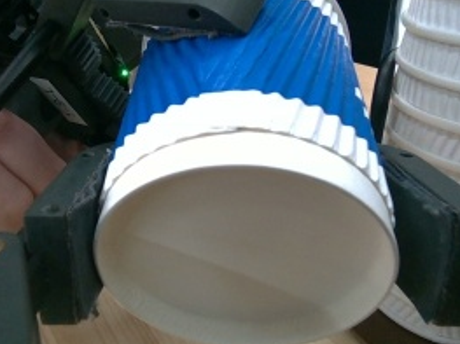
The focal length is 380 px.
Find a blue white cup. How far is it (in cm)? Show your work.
Pixel: (247, 248)
Opposite edges: (103, 195), (370, 129)
Size in pixels = sqrt((370 - 103)^2 + (195 - 129)^2) = 275 px
Real size: about 5.1 cm
Distance = focal length * real size / size in pixels = 380 * 5.1 / 275 = 7.0 cm
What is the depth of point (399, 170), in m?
0.083
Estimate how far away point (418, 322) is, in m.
0.173
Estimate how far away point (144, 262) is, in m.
0.074
